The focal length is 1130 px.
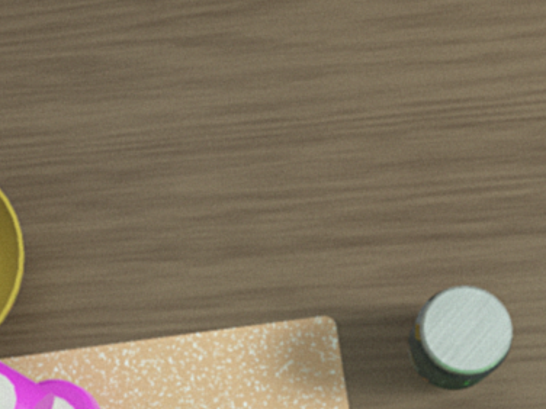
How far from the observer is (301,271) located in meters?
0.929

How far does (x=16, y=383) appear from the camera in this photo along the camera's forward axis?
0.703 m

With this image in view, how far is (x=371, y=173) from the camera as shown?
3.109 feet

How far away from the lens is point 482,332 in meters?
0.808

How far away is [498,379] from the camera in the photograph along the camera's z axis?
35.47 inches

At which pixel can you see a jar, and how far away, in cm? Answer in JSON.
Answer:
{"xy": [459, 338], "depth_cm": 80.8}

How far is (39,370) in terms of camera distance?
917 millimetres
